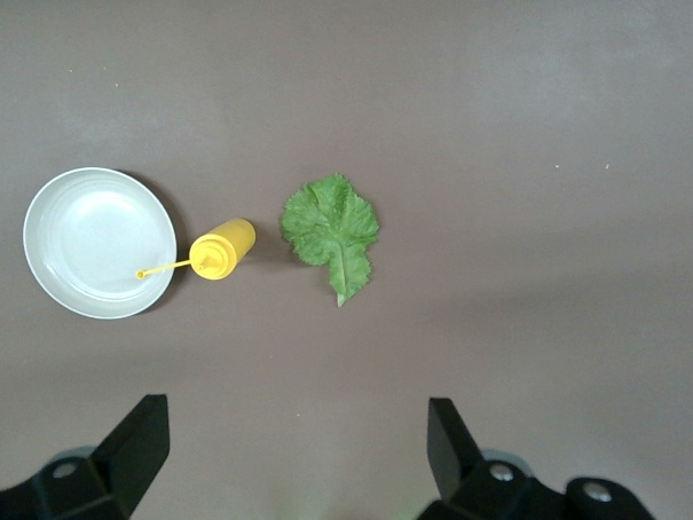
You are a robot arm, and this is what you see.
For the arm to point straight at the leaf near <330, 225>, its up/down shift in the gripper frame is 4 centimeters up.
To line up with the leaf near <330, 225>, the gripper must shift right.
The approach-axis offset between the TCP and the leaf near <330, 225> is 41 centimeters.
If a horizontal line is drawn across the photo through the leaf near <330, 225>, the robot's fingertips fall below it.
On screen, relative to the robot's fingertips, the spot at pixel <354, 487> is lower.
